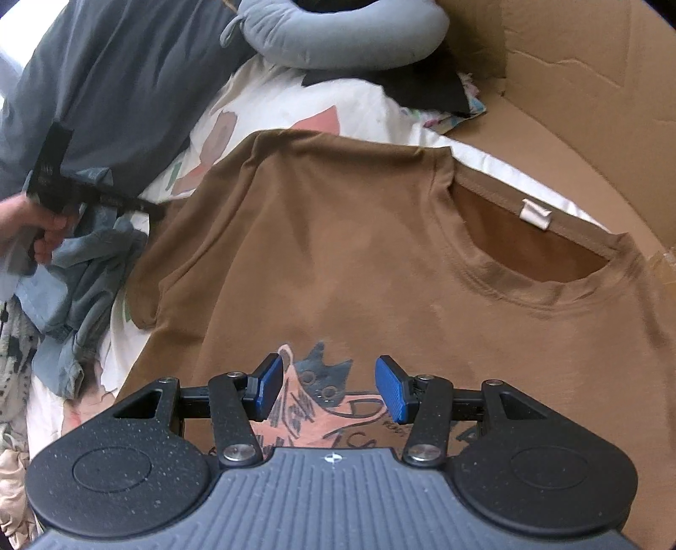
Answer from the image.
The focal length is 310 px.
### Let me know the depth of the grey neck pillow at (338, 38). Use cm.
roughly 28.8 centimeters

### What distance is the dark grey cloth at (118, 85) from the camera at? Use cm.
roughly 34.2 centimeters

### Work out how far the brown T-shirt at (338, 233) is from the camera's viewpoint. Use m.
roughly 0.276 meters

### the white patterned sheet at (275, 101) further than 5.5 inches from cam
yes

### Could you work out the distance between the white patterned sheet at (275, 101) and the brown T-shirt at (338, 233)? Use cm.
roughly 20.6 centimeters

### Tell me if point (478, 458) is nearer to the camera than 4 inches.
yes

